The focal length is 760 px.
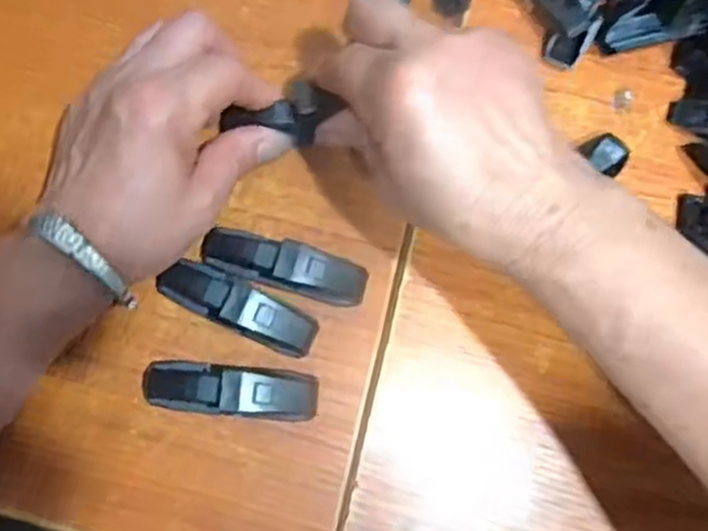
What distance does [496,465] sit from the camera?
35.5cm

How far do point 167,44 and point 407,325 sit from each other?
0.553ft

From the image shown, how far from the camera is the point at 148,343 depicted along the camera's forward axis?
0.35 m

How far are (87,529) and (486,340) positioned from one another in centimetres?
19.8

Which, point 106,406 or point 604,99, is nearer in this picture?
point 106,406

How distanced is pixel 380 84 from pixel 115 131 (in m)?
0.11

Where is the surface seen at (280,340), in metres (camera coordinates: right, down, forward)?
(-0.033, 0.033, 0.338)

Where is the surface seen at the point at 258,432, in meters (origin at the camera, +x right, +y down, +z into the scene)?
(-0.043, 0.074, 0.344)

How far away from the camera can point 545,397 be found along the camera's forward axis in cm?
36.5

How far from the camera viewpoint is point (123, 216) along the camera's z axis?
0.988 feet

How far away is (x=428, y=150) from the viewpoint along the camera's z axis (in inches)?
11.29

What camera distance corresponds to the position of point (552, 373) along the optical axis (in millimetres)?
366

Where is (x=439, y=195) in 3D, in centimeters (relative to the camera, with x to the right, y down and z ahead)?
(3.2, -2.7, 29.0)

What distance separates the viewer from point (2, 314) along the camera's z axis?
0.28 m

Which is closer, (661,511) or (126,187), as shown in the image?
(126,187)

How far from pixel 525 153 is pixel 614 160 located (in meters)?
0.11

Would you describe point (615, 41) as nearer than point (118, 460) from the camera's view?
No

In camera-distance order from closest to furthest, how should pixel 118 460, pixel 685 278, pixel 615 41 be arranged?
pixel 685 278 → pixel 118 460 → pixel 615 41

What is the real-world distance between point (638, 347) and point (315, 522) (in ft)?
0.52

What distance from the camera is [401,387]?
0.36 metres

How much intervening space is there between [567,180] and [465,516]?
0.16 m

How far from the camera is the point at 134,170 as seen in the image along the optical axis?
29.9 cm

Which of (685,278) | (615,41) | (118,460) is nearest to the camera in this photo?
(685,278)
